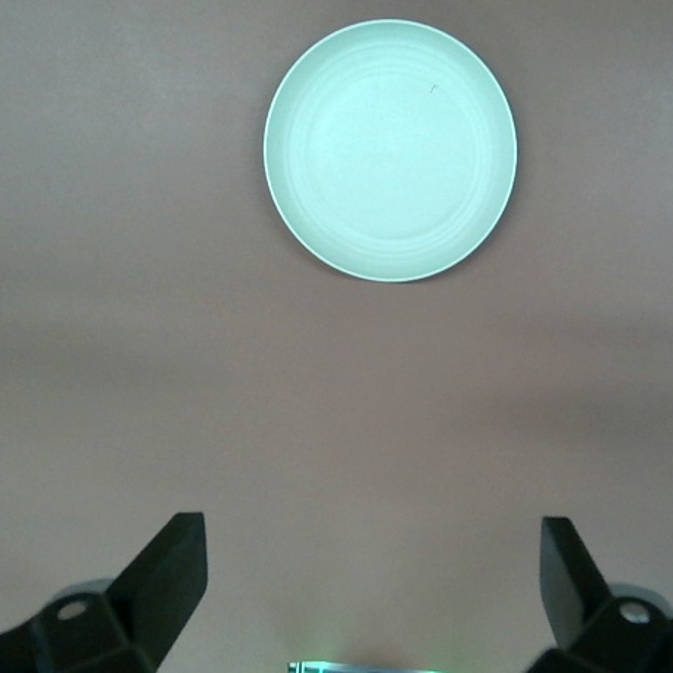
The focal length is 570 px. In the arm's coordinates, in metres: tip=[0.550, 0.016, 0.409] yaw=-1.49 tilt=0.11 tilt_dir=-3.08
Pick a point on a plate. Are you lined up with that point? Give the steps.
Plate: at (390, 136)
Where the gripper would land: (401, 291)
Gap right in the picture ~ -0.007 m
Gap up in the picture ~ 0.147 m
Picture right, in the arm's axes = (cos(yaw), sin(yaw)) = (cos(-1.49), sin(-1.49)) = (0.081, -0.997)
Picture up, in the arm's axes = (-sin(yaw), cos(yaw)) = (0.997, 0.081)
Move = gap right * picture right + gap up * picture up = -0.007 * (0.081, -0.997) + 0.147 * (0.997, 0.081) = (0.146, 0.019) m
Target = tip + move = (0.550, 0.016) + (0.146, 0.019) = (0.696, 0.035) m
Length of the move = sqrt(0.146**2 + 0.019**2) = 0.147 m
Lined up (within 0.02 m)? 0.147 >= 0.02, so no
